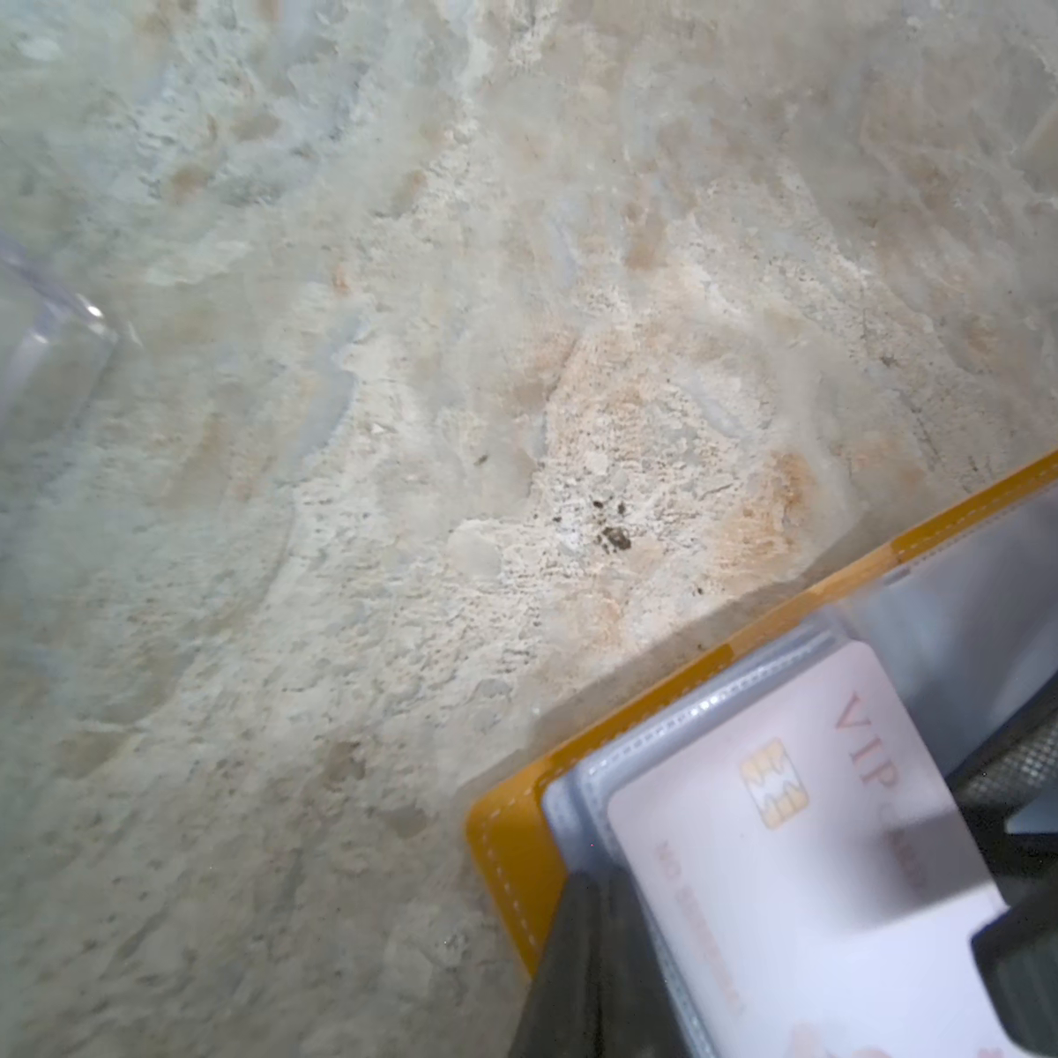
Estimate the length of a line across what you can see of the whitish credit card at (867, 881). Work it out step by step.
True size ≈ 5.3 cm
Opposite edges: (680, 972), (968, 833)
Size in the image = √((968 − 680)² + (972 − 833)²) = 320 px
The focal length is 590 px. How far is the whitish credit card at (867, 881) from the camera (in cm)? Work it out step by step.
Distance from the camera = focal length × true size / size in the image = 590 × 5.3 / 320 = 9.8 cm
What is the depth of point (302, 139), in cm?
11.6
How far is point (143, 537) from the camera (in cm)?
9.4
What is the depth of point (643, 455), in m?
0.12
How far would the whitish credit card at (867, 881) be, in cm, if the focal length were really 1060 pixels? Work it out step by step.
Distance from the camera = focal length × true size / size in the image = 1060 × 5.3 / 320 = 17.6 cm
